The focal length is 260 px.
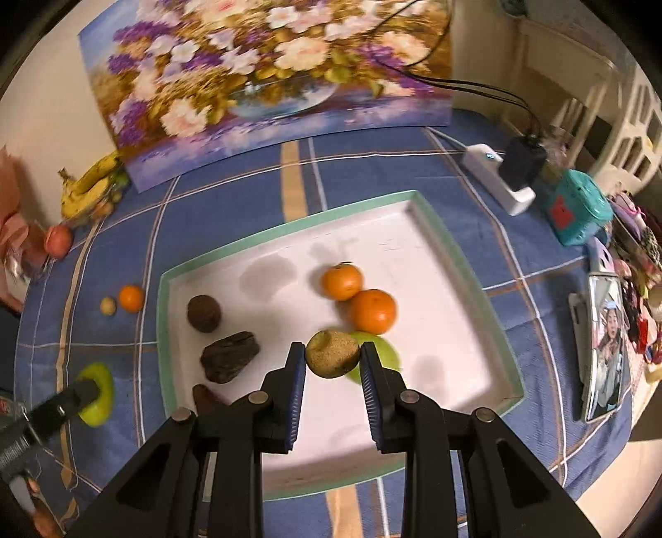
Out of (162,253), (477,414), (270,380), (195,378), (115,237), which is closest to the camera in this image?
(477,414)

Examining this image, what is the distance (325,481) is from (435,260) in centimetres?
22.5

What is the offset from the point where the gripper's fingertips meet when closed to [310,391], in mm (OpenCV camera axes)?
(-17, 53, 68)

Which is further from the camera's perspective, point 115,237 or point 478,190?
point 115,237

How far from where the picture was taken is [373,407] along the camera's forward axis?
0.277 ft

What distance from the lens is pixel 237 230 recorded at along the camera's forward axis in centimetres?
27.7

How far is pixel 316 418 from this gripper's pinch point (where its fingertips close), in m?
0.094

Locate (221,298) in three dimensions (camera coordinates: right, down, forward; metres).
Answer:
(-0.111, 0.014, 0.243)

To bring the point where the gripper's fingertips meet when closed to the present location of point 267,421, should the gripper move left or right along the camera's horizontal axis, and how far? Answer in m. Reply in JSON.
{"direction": "left", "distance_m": 0.021}

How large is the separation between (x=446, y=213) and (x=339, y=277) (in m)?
0.158

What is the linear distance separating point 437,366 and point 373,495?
0.412 feet

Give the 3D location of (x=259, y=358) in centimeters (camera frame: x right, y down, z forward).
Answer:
(-6.3, 6.6, 21.3)

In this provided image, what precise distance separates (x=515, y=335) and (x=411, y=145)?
29.7cm

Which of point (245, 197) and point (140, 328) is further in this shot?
point (245, 197)

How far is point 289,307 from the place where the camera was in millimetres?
233

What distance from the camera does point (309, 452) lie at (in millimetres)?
174

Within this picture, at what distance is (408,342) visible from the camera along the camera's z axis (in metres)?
0.208

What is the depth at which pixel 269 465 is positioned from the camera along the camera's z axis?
17.0cm

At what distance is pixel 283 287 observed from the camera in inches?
9.53

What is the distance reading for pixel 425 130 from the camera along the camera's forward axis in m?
0.351

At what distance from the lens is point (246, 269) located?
0.255m

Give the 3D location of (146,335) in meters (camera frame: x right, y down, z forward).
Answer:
(-0.212, 0.059, 0.234)

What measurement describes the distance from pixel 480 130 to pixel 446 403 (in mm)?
470

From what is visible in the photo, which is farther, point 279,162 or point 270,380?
point 279,162

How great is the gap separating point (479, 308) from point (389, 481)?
0.554 feet

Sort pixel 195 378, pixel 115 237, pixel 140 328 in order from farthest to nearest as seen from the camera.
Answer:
pixel 115 237 > pixel 140 328 > pixel 195 378

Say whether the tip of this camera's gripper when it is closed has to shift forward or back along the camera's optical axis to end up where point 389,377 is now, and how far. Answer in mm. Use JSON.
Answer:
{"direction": "back", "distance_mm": 34}
